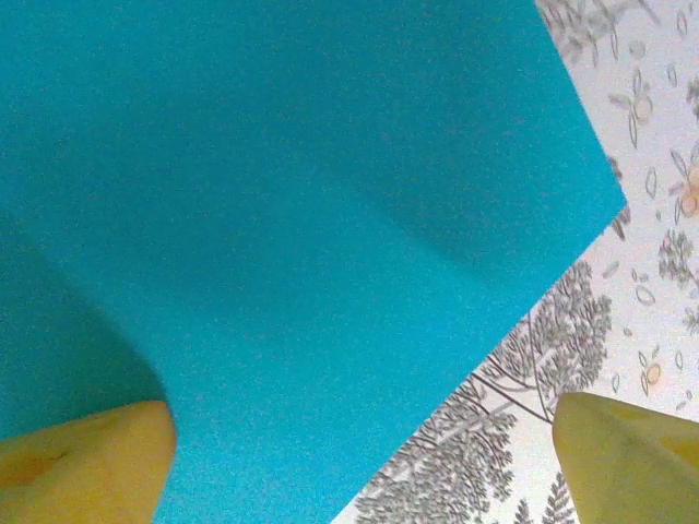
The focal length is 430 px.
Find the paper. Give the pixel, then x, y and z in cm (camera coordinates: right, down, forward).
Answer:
(307, 218), at (-1.0, -1.0, 9.4)

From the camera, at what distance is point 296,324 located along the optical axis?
97mm

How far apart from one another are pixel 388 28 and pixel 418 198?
39mm

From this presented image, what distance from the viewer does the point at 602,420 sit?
7.6 cm

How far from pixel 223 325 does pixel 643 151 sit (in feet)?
0.456

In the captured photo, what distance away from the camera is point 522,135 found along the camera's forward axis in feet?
0.371

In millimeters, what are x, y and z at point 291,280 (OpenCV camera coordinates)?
(-14, 4, 95)

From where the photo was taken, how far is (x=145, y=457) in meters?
0.084

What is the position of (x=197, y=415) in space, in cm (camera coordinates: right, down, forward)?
(-3.4, 3.3, 9.2)

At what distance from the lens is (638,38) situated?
0.419 feet

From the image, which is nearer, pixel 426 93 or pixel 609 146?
pixel 426 93

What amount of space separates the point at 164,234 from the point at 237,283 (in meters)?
0.018

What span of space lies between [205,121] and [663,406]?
0.188 metres

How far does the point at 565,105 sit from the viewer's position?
117 millimetres

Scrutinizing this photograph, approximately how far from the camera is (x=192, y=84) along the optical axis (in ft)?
0.268

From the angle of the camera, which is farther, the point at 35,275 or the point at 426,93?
the point at 426,93

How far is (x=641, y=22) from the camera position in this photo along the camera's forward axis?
0.417 ft

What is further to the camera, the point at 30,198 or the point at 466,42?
the point at 466,42
